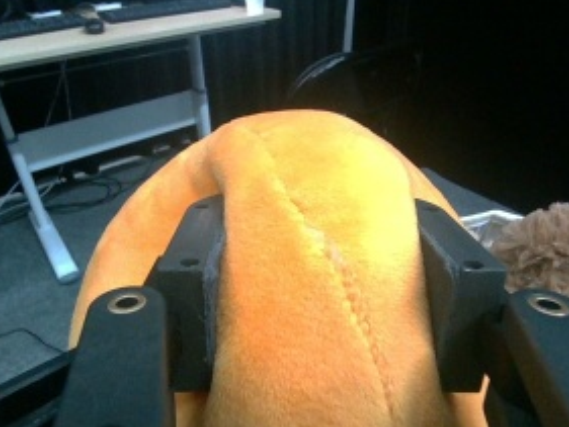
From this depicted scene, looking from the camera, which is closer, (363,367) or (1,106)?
(363,367)

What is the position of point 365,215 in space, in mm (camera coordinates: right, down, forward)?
(16, 0, 90)

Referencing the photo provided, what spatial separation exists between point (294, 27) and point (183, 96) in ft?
2.677

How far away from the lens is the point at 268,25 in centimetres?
221.2

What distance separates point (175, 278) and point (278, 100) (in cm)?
247.7

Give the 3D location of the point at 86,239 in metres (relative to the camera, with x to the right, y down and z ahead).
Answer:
(-0.751, 0.100, 1.637)

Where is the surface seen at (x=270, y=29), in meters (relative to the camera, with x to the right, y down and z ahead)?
(-0.073, -0.933, 2.230)

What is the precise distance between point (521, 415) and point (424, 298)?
0.080 ft

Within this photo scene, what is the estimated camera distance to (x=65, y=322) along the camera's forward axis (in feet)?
4.277

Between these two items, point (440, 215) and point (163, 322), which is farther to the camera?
point (440, 215)

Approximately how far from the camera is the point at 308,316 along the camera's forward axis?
7.7 cm

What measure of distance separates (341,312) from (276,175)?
35 millimetres

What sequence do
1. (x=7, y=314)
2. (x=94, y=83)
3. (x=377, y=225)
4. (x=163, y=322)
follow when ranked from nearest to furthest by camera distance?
(x=163, y=322)
(x=377, y=225)
(x=7, y=314)
(x=94, y=83)

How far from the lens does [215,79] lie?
2.181 meters

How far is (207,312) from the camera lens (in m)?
0.078

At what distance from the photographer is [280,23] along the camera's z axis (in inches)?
88.54

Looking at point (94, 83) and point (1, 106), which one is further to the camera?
point (94, 83)

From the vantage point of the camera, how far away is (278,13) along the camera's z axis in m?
1.479

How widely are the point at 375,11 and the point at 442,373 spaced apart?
155.1cm

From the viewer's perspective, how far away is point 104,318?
6.8 cm

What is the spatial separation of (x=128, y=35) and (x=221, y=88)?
1.004m

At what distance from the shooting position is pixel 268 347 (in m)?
0.075

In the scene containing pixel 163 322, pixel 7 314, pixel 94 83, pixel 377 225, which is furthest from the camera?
pixel 94 83
